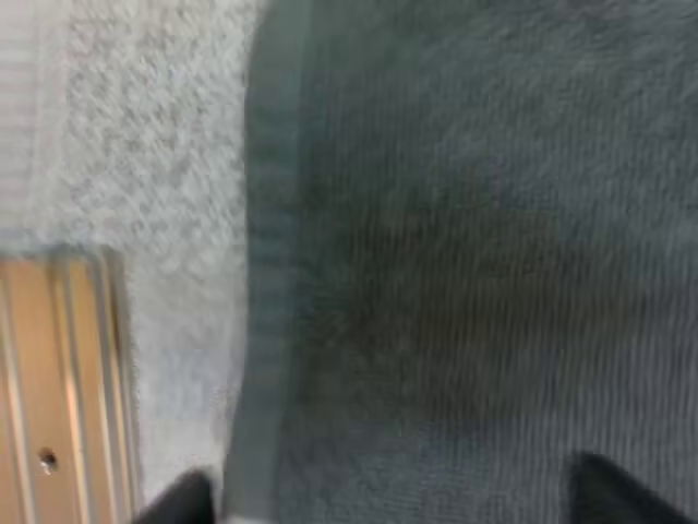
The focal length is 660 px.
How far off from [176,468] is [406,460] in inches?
2.98

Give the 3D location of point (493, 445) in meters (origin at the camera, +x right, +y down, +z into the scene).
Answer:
(0.039, 0.051, 0.197)

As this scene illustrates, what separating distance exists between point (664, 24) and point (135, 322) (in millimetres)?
170

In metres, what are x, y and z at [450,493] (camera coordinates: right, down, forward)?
(0.027, 0.067, 0.202)

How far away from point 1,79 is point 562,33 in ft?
0.529

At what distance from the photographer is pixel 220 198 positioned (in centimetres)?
19.5

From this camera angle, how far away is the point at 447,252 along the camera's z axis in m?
0.186

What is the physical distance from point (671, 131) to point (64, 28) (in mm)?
170

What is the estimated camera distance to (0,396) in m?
0.221

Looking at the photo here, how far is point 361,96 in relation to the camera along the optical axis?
18.2 cm

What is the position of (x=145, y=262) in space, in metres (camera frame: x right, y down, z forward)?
(-0.066, -0.004, 0.204)

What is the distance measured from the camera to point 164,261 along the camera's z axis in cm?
20.3

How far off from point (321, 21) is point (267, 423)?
119 millimetres

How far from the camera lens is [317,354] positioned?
7.89 inches

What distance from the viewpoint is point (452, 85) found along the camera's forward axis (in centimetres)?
17.7

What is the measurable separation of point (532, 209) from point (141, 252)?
11.6 cm

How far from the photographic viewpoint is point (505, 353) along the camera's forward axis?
0.190 m

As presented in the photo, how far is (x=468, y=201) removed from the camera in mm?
182
